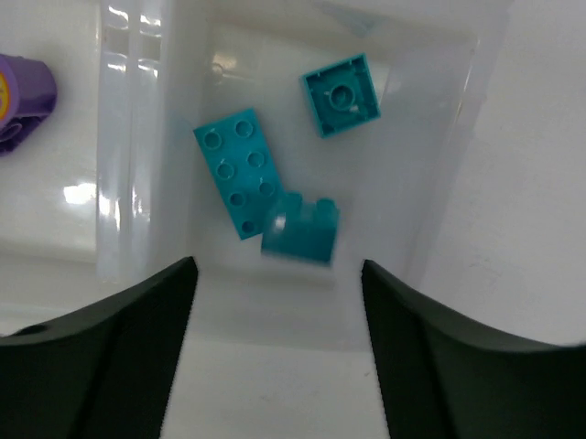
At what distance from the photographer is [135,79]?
11.3 cm

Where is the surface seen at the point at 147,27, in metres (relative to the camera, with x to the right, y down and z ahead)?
(-0.045, -0.060, 0.110)

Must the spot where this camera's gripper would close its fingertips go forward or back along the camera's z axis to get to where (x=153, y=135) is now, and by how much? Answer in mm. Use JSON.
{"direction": "back", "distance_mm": 28}

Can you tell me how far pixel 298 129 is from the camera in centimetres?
19.9

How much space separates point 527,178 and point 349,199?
0.11 meters

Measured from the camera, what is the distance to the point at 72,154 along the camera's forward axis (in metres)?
0.19

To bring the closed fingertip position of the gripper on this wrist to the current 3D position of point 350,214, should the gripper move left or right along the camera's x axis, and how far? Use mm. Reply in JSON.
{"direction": "right", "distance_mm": 42}

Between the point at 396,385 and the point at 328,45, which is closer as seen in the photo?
the point at 396,385

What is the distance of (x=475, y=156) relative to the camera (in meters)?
0.21

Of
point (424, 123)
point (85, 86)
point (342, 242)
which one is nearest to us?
point (85, 86)

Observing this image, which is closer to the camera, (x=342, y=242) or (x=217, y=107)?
(x=217, y=107)

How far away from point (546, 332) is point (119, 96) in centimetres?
31.4

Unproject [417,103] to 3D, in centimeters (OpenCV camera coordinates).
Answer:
(7.1, -6.7, 20.1)

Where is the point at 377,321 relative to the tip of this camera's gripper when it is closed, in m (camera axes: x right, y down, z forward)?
(0.035, 0.016, -0.028)

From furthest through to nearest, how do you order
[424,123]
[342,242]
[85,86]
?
[342,242] > [424,123] > [85,86]

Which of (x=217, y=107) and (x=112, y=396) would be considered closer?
(x=112, y=396)

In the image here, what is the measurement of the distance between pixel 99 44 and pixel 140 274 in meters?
0.12

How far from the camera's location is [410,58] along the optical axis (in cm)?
19.2

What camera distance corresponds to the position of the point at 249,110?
0.17 metres

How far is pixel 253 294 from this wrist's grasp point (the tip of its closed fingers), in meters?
0.09

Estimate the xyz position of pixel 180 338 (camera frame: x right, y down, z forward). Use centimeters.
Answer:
(-4.1, 4.4, 13.3)

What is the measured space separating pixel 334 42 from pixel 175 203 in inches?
4.65

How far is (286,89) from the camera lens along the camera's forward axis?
191 millimetres

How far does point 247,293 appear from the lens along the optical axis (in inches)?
9.10

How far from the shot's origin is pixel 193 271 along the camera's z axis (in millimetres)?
153

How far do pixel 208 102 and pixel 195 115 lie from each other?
0.040 ft

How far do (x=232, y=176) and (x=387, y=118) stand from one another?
0.308ft
